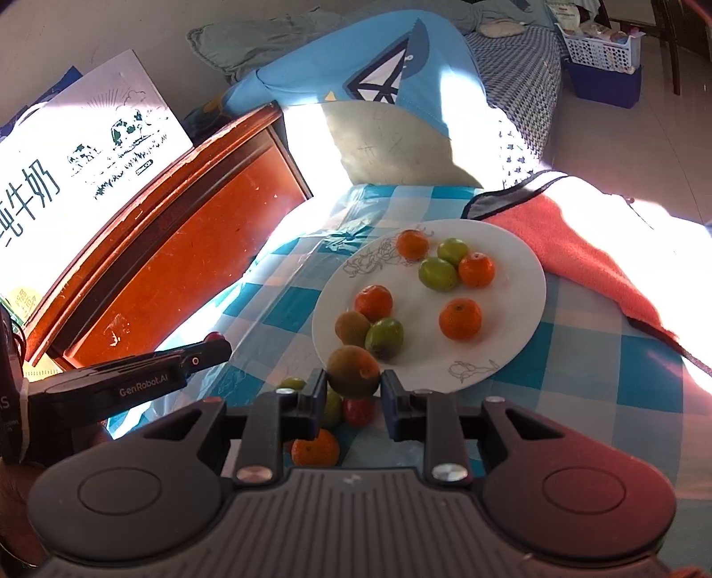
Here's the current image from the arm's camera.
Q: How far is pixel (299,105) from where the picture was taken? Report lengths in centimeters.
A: 42.2
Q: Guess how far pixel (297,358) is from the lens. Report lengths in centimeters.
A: 29.9
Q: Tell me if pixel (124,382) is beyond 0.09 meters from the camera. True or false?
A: True.
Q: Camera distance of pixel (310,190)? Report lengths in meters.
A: 0.554
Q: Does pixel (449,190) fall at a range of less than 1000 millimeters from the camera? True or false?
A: True.
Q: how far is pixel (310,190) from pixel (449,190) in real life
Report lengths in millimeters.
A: 261
